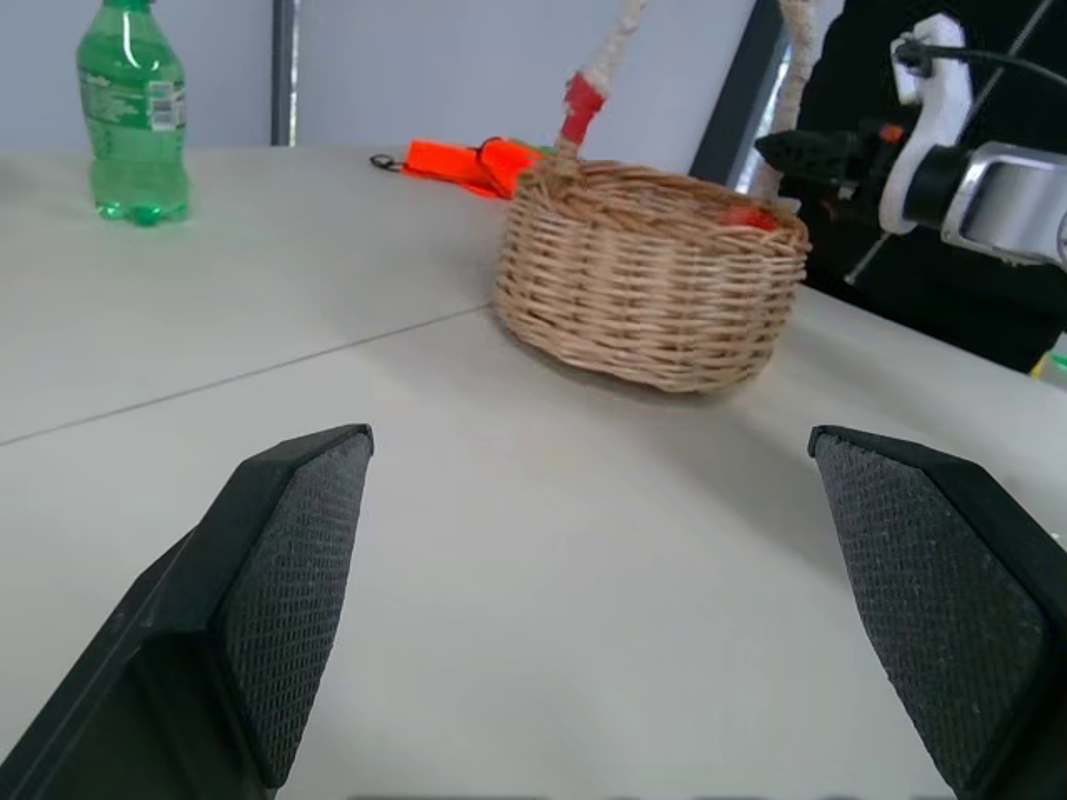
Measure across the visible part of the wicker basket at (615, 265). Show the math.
Real span ≈ 17.6 cm
Edge pixels: (507, 231), (785, 320)
Apparent span = √((785 - 507)² + (320 - 231)²) = 292 px
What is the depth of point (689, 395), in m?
0.406
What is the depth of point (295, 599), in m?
0.073
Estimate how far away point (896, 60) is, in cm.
37.7
